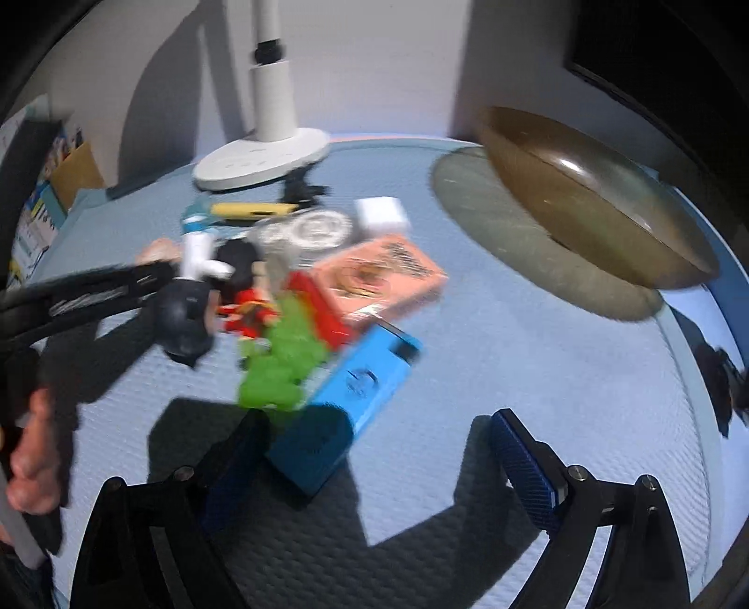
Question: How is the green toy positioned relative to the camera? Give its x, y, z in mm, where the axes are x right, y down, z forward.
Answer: (-41, 18, 113)

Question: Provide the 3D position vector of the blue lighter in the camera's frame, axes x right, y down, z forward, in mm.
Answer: (-24, 44, 98)

